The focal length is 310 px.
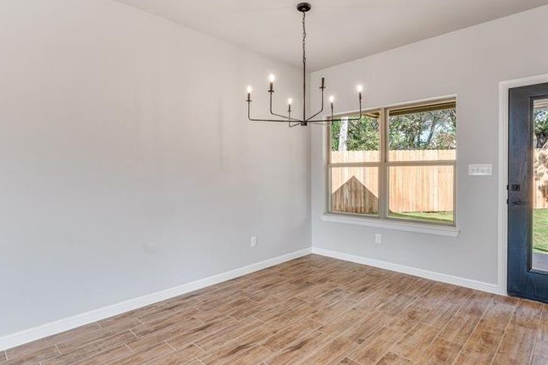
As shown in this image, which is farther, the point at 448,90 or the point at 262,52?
the point at 262,52

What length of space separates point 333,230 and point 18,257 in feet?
12.0

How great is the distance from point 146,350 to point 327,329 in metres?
1.43

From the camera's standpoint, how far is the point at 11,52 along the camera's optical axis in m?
2.50

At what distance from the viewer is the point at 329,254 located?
4803 mm

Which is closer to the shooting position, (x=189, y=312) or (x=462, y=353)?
(x=462, y=353)

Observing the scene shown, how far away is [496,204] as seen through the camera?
10.5 feet

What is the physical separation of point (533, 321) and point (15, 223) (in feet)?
14.3

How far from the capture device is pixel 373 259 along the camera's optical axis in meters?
4.28

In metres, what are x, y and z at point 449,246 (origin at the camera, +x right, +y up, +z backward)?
(2.07, -0.75, -3.55)

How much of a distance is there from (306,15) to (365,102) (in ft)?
5.25

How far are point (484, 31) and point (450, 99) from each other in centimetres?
76

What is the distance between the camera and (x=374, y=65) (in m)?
4.18

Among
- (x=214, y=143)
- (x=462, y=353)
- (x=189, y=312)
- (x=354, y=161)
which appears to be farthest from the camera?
(x=354, y=161)

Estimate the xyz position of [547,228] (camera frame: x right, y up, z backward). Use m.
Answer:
(2.71, -0.45, -2.93)

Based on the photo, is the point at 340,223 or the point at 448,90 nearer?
the point at 448,90

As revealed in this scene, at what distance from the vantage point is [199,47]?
3586mm

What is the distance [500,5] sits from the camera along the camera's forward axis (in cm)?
286

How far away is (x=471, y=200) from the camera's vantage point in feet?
11.1

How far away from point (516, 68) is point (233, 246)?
371 cm

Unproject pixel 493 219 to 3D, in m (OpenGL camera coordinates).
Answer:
(2.38, -0.40, -3.23)

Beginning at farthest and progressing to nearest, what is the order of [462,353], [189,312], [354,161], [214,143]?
[354,161]
[214,143]
[189,312]
[462,353]

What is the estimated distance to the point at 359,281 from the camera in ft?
12.2
